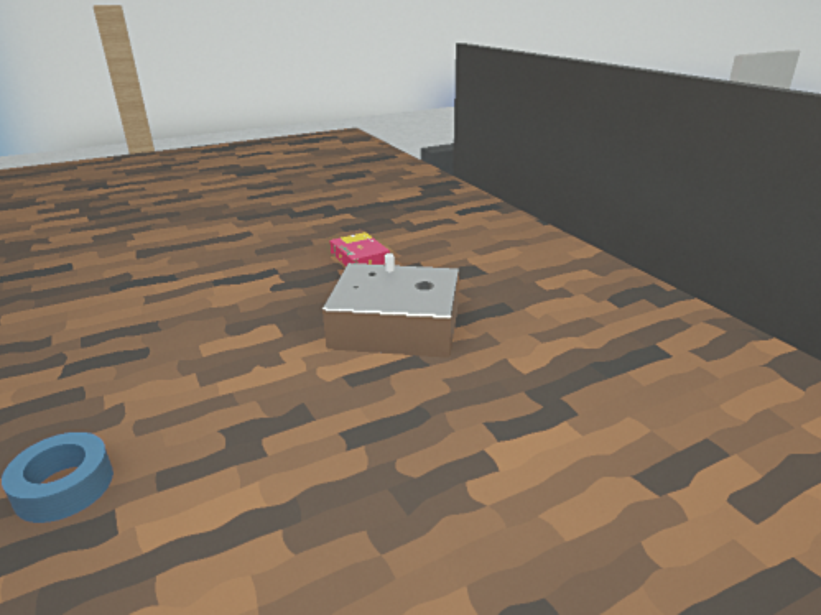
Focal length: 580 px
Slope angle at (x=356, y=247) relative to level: 1°
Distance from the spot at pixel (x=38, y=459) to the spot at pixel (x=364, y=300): 238 mm
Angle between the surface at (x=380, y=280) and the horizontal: 2°
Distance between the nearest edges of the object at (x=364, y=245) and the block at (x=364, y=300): 56 mm
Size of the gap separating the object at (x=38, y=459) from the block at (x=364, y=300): 173 mm
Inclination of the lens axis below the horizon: 29°
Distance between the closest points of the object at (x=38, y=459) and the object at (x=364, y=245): 293 mm
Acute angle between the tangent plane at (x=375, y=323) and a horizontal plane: 90°
